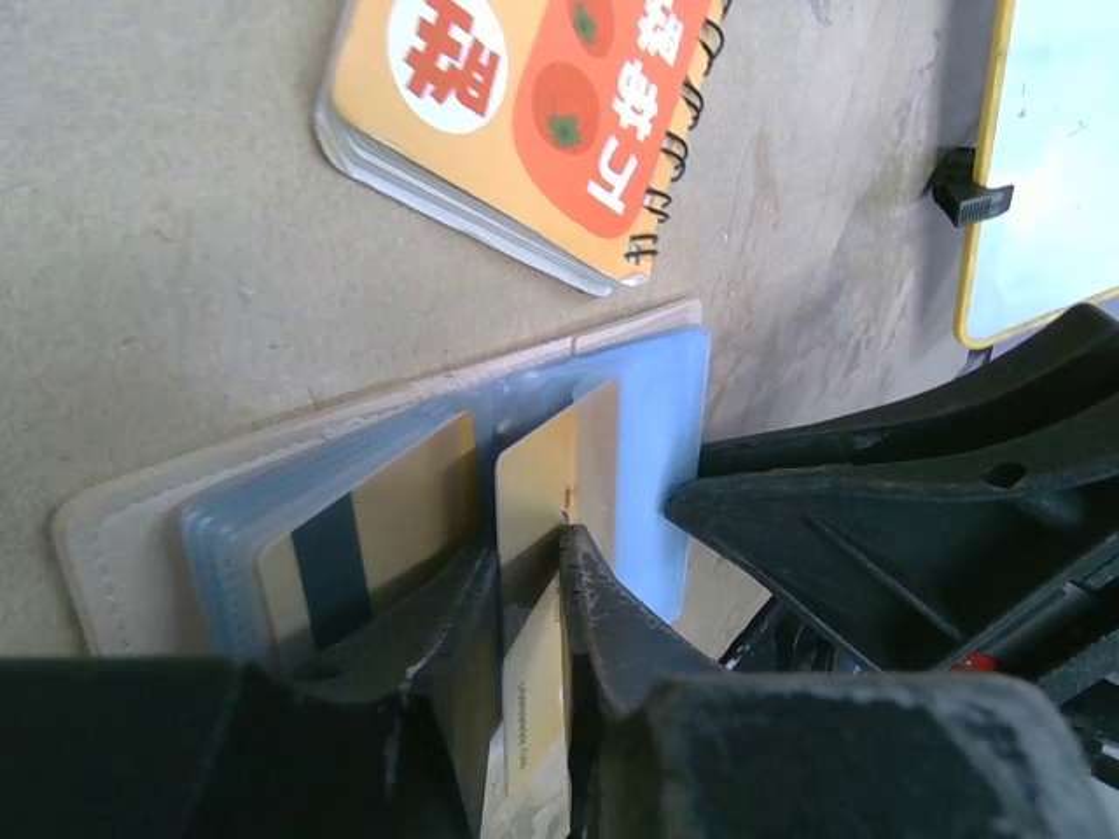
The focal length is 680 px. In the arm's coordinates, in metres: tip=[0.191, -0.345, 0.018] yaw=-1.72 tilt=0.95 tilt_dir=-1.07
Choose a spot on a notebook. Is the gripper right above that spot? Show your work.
Notebook: at (530, 123)
Going straight down, the gripper lands at: (530, 539)
Gap right in the image ≈ -0.002 m
Gap up in the image ≈ 0.083 m
Image right, in the arm's axes = (cos(yaw), sin(yaw)) = (cos(-1.72), sin(-1.72)) = (-0.149, -0.989)
Image up, in the arm's axes = (-sin(yaw), cos(yaw)) = (0.989, -0.149)
Move = gap right × image right + gap up × image up = -0.002 × (-0.149, -0.989) + 0.083 × (0.989, -0.149) = (0.082, -0.010) m
Goal = tip + move = (0.191, -0.345) + (0.082, -0.010) = (0.273, -0.355) m
Distance to move = √(0.082² + (-0.010)²) = 0.083 m
Lined up (within 0.02 m)? 0.083 ≥ 0.02, so no
